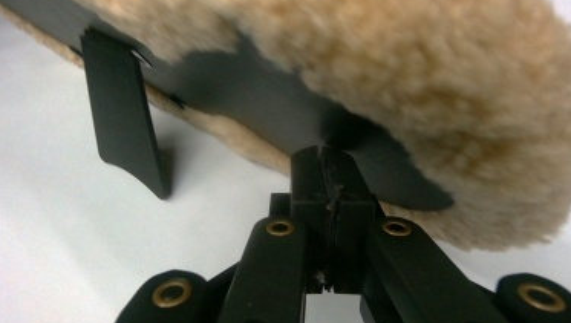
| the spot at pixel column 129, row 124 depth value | 0.143 meters. |
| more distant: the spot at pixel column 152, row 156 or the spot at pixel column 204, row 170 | The spot at pixel column 204, row 170. |
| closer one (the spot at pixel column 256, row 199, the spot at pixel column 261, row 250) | The spot at pixel column 261, row 250. |
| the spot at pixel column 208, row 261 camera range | 0.148 meters. |
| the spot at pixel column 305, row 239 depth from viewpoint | 0.069 meters. |
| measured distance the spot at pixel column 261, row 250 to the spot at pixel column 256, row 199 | 0.097 meters. |
